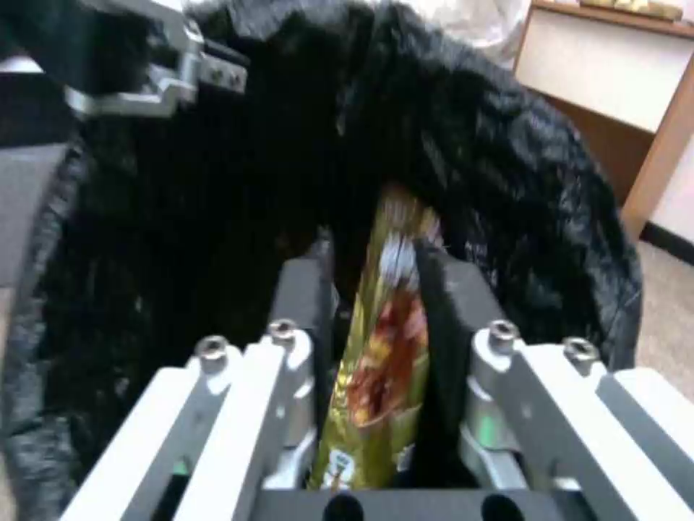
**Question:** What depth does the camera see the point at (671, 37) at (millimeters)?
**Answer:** That's 758 millimeters.

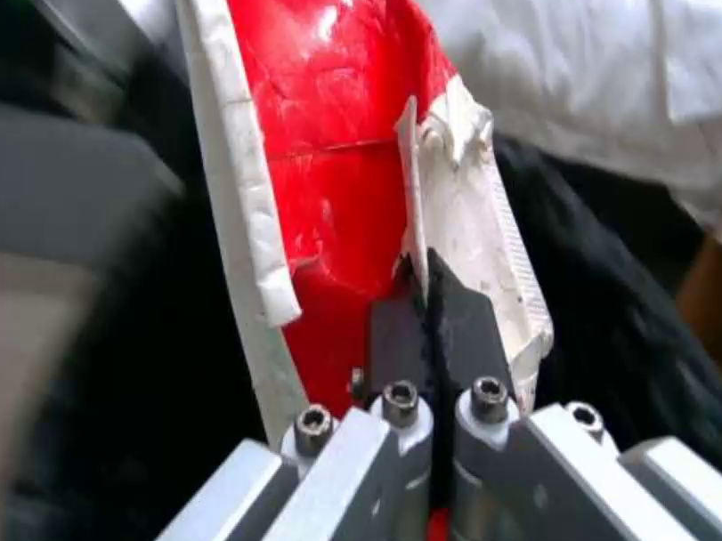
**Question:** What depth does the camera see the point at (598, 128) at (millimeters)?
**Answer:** That's 784 millimeters.

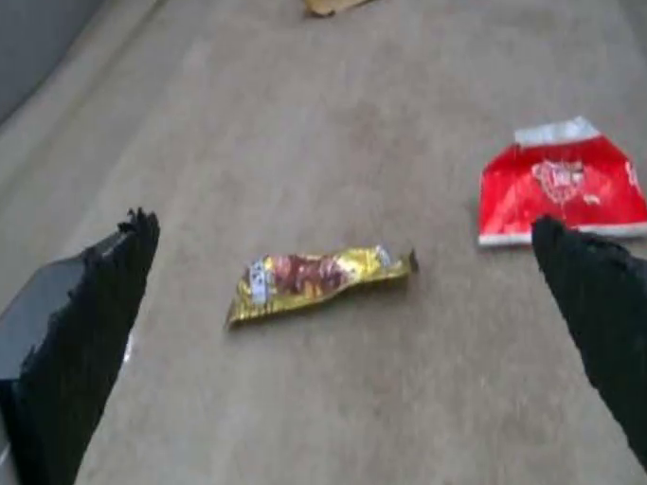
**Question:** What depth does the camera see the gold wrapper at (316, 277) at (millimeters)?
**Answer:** That's 492 millimeters.

